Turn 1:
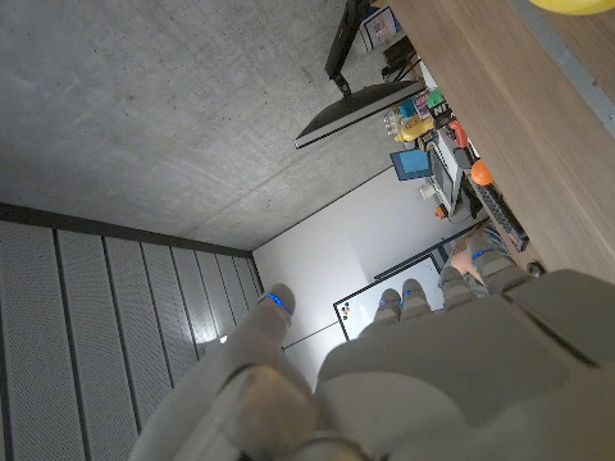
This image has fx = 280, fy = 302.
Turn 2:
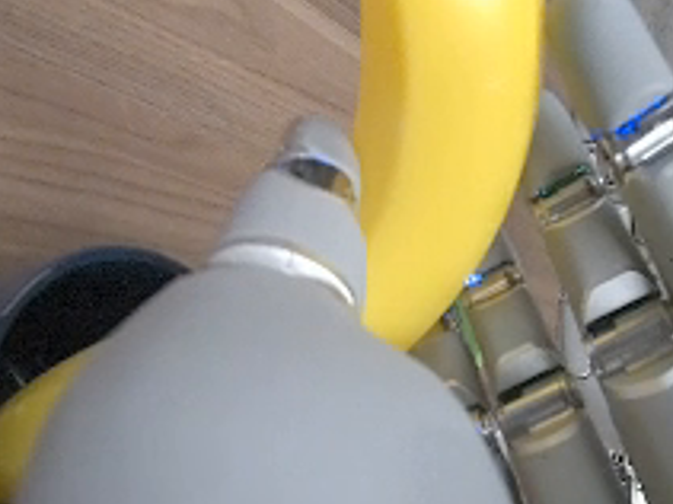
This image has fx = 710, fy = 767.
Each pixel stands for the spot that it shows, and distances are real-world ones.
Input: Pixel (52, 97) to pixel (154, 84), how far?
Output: 0.05 meters
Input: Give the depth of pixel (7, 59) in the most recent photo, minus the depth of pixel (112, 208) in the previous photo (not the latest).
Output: -1.36 meters
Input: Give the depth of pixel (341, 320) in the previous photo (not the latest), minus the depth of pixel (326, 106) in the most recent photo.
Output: 1.64 meters
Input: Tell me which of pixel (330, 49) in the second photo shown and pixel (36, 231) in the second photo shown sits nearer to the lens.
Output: pixel (36, 231) in the second photo shown
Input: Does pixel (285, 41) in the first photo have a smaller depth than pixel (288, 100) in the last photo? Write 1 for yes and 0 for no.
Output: 0
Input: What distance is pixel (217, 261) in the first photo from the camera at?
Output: 2.37 meters
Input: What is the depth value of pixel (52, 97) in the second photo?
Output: 0.30 meters
